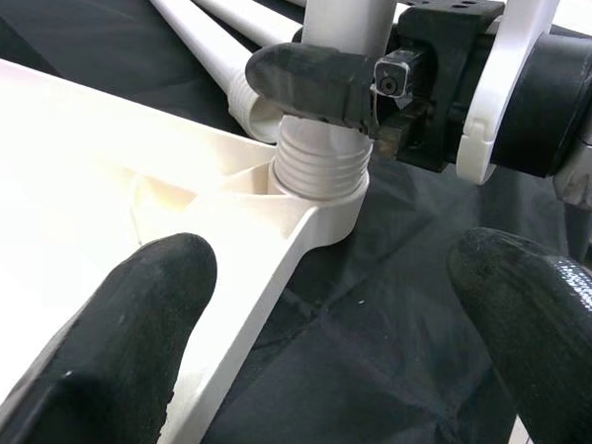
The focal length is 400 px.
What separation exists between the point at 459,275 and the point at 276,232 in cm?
12.6

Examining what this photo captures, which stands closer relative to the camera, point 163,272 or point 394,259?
point 163,272

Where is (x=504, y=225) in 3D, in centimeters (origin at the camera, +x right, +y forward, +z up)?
(13.3, 25.5, -0.3)

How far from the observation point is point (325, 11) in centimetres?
14.5

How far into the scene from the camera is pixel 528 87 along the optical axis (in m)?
0.118

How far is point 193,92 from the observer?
1.105 ft

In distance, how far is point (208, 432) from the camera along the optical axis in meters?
0.158

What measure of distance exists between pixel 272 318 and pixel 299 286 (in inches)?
0.96

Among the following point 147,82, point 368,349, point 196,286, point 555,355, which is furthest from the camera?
point 147,82

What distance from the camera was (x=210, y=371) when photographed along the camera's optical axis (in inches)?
5.68

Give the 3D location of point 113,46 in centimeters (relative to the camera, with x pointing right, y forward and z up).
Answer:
(-17.6, 38.8, 16.8)

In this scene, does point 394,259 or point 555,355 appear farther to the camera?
point 394,259

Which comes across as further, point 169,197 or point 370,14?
point 169,197

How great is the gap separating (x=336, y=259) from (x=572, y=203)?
122 mm

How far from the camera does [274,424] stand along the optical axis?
0.162m

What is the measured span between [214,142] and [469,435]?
0.189m

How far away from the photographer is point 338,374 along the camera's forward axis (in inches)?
7.05

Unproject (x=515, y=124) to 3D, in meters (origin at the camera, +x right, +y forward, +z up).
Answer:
(0.067, 0.123, 0.030)

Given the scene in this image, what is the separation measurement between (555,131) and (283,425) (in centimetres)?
14.4

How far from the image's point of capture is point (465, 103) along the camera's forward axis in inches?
4.87

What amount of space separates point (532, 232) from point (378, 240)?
0.342ft

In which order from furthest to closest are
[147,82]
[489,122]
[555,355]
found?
[147,82] > [489,122] > [555,355]

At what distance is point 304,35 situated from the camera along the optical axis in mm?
161
